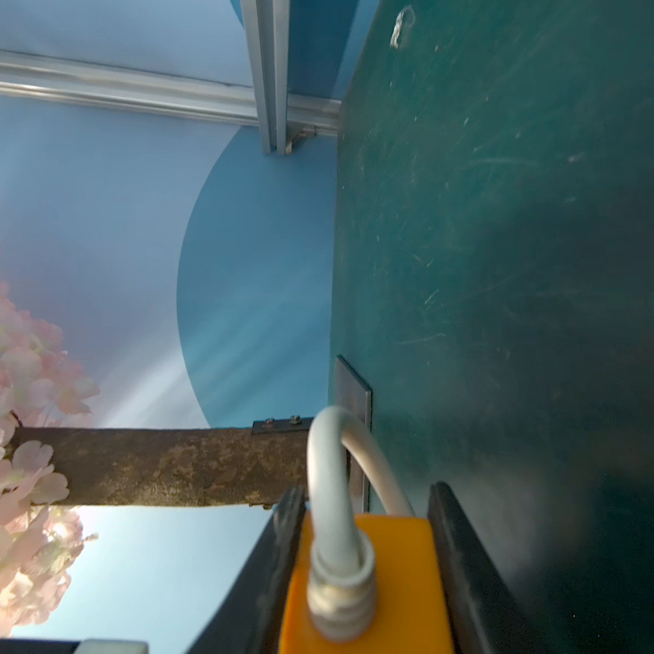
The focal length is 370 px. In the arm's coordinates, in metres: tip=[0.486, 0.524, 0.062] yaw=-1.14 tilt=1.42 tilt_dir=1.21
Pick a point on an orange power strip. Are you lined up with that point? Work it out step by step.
Orange power strip: pixel (407, 571)
Spot straight below the gripper: (512, 510)
Offset right in the image ≈ 0.023 m (as if seen from straight overhead; perspective puts the point's pixel left of the landing spot)
Offset up in the image ≈ -0.005 m
Image right, in the arm's axes = (cos(yaw), sin(yaw)) = (cos(-1.14), sin(-1.14)) = (0.418, -0.909)
Image up, in the arm's axes = (-sin(yaw), cos(yaw)) = (0.909, 0.418)
Move = offset right * image right + offset up * image up = 0.023 * (0.418, -0.909) + (-0.005) * (0.909, 0.418) = (0.005, -0.023) m
New position = tip + move = (0.486, 0.524) + (0.005, -0.023) = (0.491, 0.501) m
Length of the move = sqrt(0.005^2 + (-0.023)^2) = 0.024 m
Lined up (within 0.02 m)? 0.024 >= 0.02, so no
